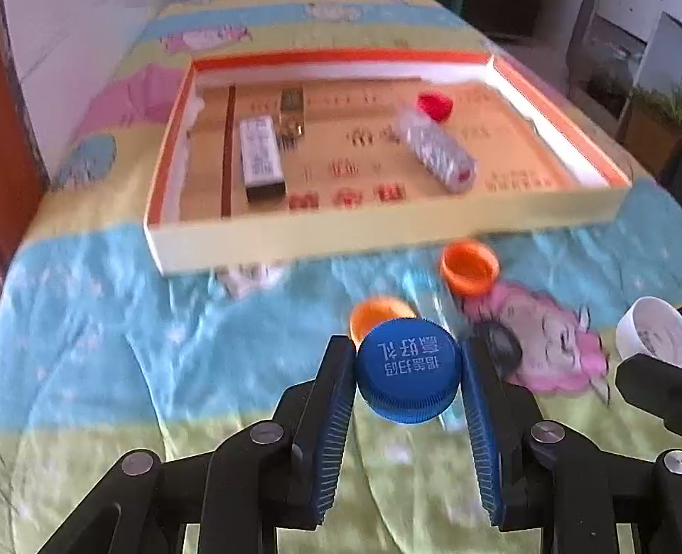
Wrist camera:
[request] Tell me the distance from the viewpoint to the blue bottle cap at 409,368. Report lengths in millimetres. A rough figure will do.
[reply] 115
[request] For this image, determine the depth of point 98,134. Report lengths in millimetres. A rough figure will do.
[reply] 316
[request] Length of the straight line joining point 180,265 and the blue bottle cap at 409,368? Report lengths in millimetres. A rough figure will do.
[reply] 150
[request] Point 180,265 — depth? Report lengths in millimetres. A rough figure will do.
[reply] 220
